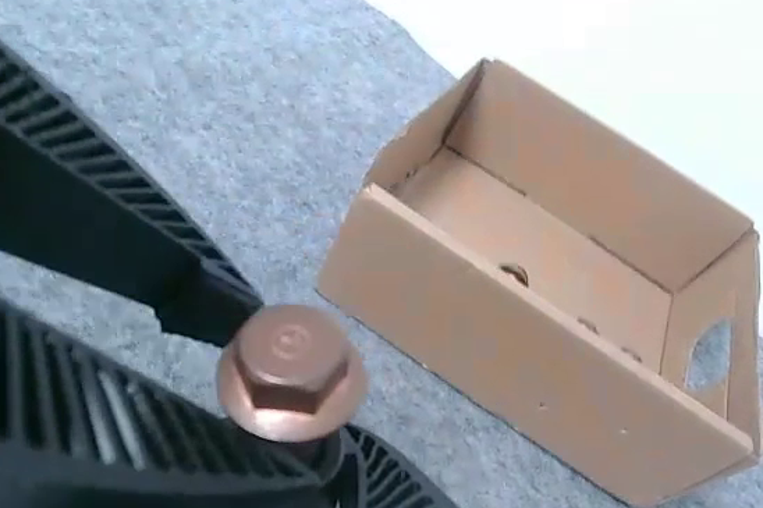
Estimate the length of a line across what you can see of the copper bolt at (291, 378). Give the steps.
True size ~ 1.7 cm
Edge pixels: (242, 329), (339, 426)
Size in the image = sqrt((339 - 242)**2 + (426 - 329)**2) = 137 px
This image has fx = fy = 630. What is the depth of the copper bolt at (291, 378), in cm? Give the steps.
Distance = focal length * true size / size in the image = 630 * 1.7 / 137 = 7.8 cm
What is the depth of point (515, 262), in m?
0.376
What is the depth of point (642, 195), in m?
0.390
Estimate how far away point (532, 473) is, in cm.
28.8
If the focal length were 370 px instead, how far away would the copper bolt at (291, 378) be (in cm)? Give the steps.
Distance = focal length * true size / size in the image = 370 * 1.7 / 137 = 4.6 cm
